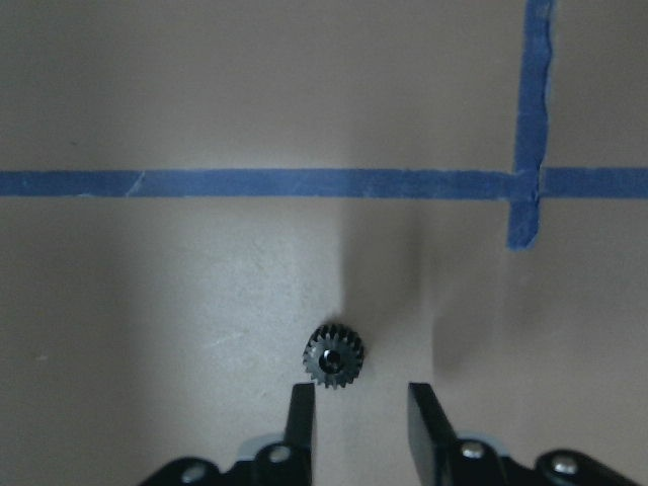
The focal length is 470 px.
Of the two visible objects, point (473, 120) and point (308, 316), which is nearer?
point (473, 120)

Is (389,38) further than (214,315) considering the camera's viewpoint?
No

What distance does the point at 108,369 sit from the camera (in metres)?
0.194

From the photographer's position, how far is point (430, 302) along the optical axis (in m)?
0.168

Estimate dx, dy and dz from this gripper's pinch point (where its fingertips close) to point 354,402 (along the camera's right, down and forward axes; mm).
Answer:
(-1, 3, 21)

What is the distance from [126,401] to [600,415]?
0.608 feet

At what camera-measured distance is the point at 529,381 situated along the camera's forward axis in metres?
0.169

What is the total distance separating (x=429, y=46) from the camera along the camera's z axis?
0.495 feet

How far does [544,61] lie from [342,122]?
6.6 cm

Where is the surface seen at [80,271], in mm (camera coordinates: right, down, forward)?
(-100, 13, 187)

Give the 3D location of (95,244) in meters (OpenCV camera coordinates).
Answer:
(-0.092, 0.002, 0.183)

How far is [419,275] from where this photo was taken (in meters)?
0.167

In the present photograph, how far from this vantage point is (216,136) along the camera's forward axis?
6.59 inches

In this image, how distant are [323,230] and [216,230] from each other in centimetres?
4.1

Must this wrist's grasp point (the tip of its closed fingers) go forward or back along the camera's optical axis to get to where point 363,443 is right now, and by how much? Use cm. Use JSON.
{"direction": "forward", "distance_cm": 2.4}

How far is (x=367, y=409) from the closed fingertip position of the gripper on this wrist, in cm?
2.2

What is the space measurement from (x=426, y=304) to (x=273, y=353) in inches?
2.43

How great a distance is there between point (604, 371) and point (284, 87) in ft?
0.492

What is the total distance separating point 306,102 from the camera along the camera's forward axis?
160 millimetres

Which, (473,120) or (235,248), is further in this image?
(235,248)

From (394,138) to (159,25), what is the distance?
0.090m

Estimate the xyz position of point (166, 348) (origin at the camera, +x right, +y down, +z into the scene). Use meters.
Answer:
(-0.066, 0.044, 0.188)

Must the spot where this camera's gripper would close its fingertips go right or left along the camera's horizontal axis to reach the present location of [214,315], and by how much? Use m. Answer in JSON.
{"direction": "left", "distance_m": 0.056}

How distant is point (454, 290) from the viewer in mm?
166

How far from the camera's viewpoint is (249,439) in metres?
0.189
